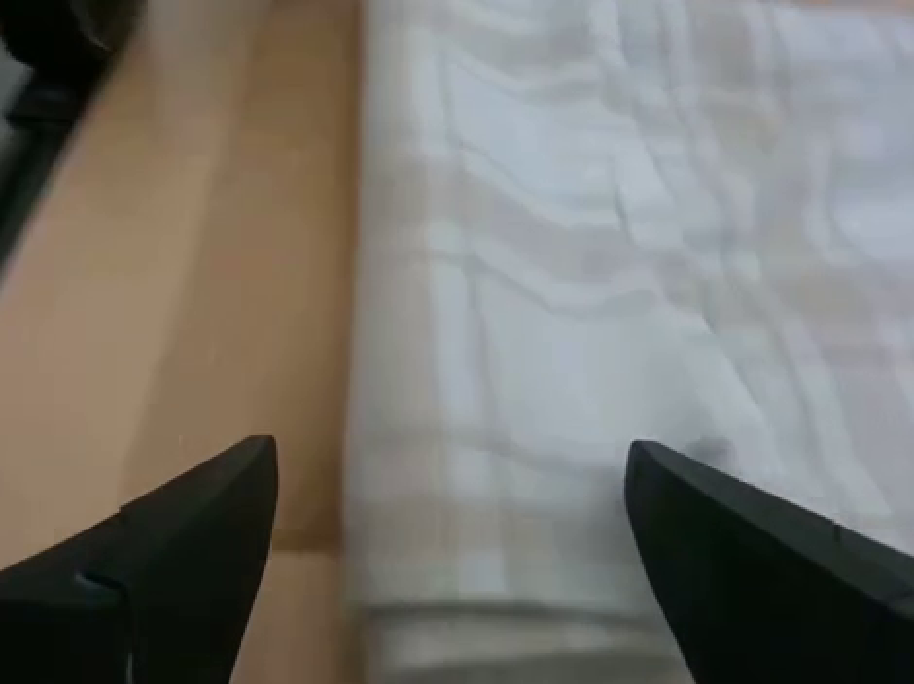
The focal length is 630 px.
For the jaws to point directly at the towel seen at (648, 292), the camera frame direction is up.
To reach the towel seen at (648, 292), the hand has to go right.
From the lens, the towel seen at (648, 292) is about 0.153 m away.
